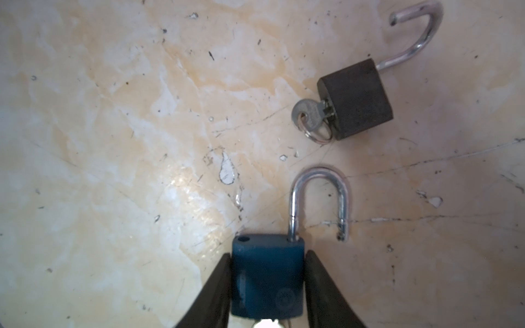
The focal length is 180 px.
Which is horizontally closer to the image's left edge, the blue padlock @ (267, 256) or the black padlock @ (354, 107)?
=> The blue padlock.
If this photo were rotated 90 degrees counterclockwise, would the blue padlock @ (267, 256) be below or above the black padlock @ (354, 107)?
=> Below.
